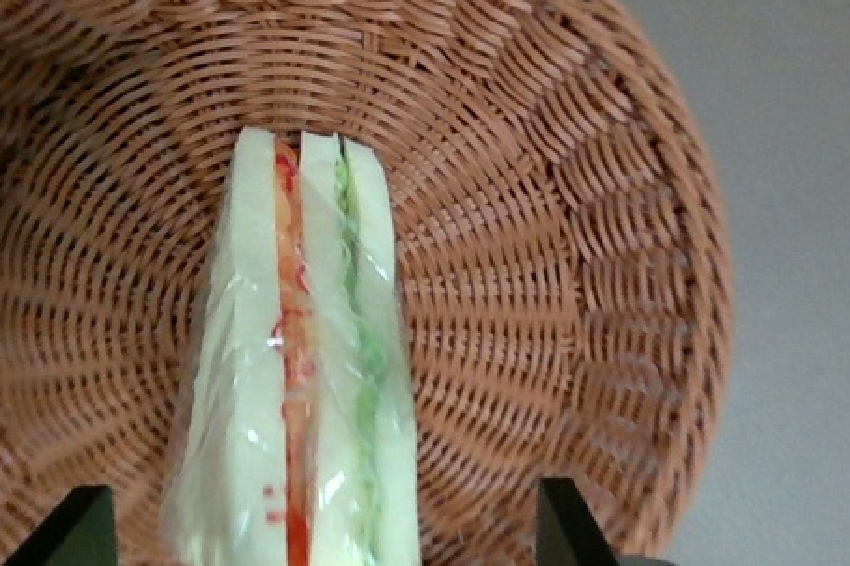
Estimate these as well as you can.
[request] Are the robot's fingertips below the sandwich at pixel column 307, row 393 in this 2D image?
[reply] yes
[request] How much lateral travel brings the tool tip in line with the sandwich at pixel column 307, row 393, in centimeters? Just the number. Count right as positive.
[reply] -2.4
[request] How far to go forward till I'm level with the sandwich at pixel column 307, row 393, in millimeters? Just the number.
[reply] 48
